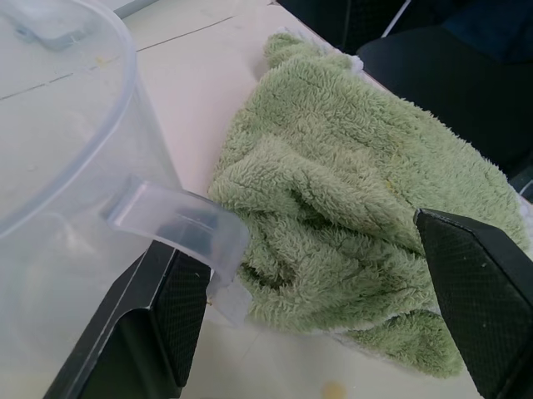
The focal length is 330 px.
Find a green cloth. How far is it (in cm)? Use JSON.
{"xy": [358, 233], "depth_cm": 11.6}
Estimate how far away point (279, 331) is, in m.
0.129
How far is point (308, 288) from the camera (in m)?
0.108
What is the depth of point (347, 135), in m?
0.135
